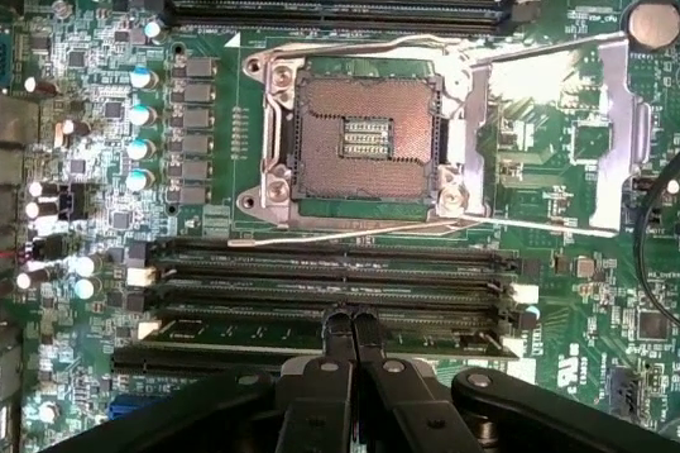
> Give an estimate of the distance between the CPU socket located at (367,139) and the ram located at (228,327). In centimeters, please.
approximately 9.3 centimeters
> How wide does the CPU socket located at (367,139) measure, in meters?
approximately 0.058 meters
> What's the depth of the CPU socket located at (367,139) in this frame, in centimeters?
approximately 20.3 centimeters
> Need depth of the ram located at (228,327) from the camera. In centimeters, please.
approximately 19.7 centimeters
